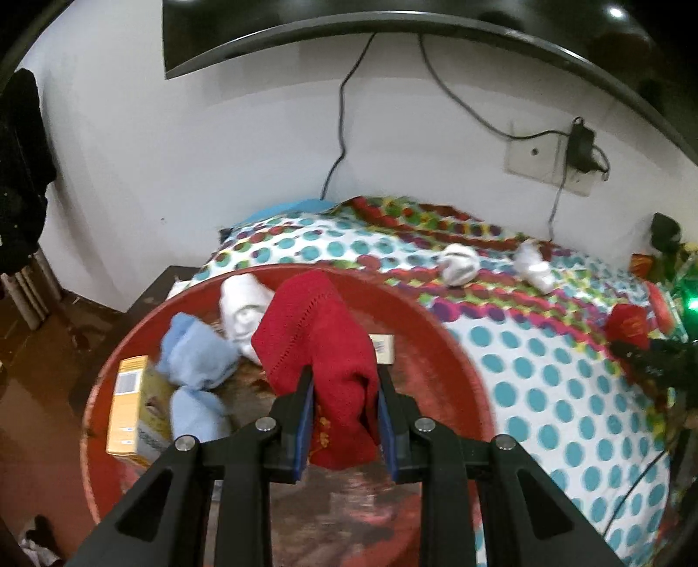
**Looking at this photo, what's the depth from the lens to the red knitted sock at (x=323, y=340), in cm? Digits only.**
10.1

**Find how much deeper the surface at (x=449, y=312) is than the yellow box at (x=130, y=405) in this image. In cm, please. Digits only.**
13.1

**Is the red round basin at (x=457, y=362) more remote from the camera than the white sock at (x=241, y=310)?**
nope

